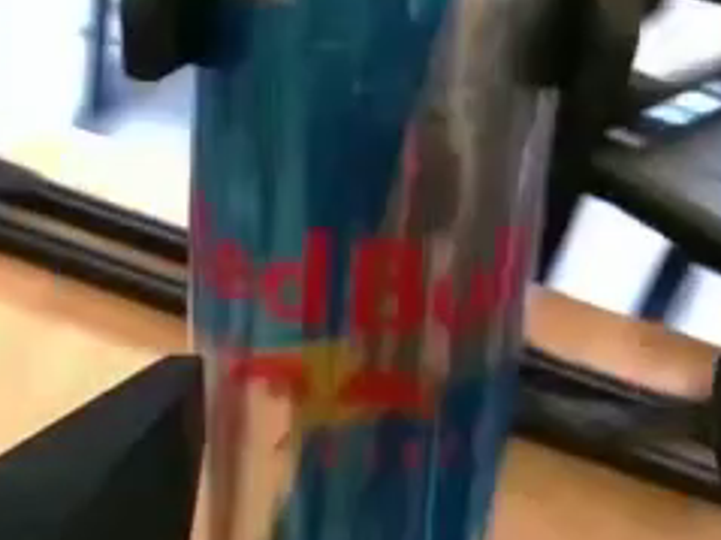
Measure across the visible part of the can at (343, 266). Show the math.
True size ≈ 4.2 cm
Opposite edges: (192, 261), (526, 274)
Size in the image = √((526 − 192)² + (274 − 261)²) = 334 px
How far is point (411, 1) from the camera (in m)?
0.10
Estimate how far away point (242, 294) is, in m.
0.12
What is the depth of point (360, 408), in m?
0.12
